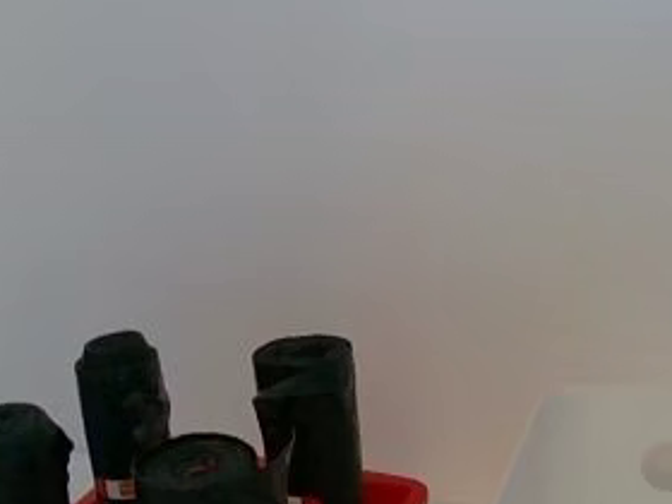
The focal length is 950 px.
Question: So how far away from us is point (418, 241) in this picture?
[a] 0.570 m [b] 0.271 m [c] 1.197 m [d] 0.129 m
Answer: [a] 0.570 m

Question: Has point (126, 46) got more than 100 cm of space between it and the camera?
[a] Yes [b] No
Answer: [b] No

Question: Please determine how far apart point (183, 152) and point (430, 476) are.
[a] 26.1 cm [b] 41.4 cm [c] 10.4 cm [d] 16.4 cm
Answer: [a] 26.1 cm

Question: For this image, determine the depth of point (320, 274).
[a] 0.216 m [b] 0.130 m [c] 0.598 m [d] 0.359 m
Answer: [c] 0.598 m

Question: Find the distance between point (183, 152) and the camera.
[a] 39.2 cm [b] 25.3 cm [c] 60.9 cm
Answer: [c] 60.9 cm

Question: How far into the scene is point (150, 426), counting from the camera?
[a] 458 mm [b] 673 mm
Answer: [a] 458 mm

